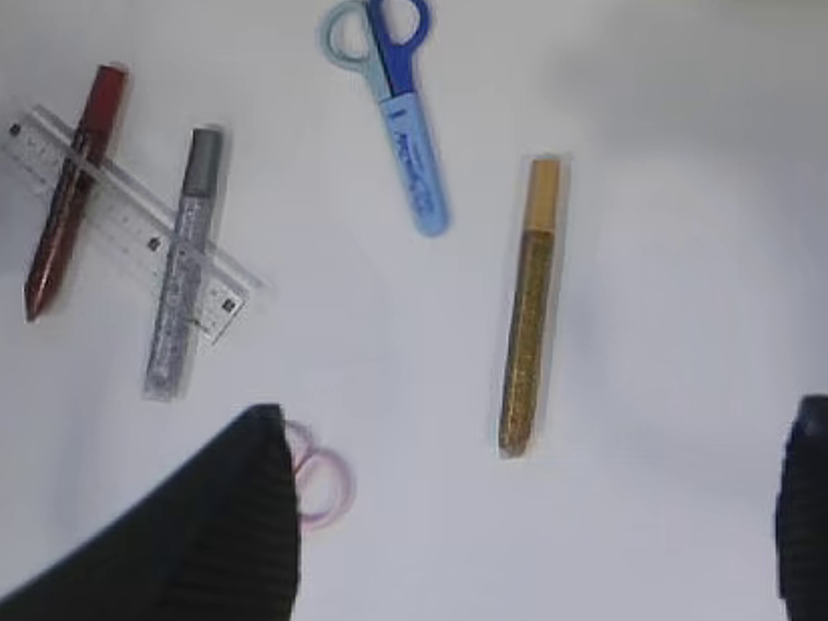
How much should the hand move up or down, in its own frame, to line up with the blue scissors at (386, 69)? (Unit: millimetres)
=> down 56 mm
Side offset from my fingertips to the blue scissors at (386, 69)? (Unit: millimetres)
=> left 62 mm
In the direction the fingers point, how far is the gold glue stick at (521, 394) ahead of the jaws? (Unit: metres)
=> 0.257 m
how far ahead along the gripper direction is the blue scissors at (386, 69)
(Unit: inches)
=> 14.2 in
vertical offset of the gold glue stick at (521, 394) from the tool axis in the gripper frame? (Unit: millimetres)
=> down 172 mm
